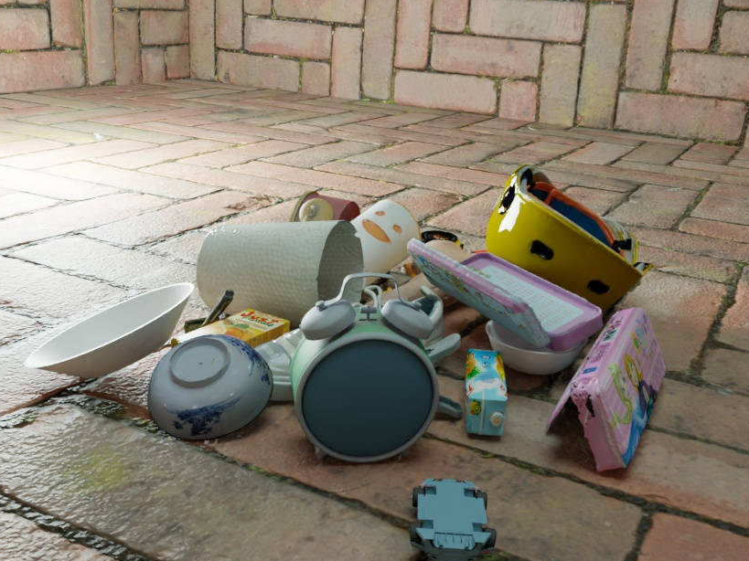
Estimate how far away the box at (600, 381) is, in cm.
81.7
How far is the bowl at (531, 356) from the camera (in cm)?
91.5
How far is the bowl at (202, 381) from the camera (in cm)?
75.3
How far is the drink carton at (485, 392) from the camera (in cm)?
81.1
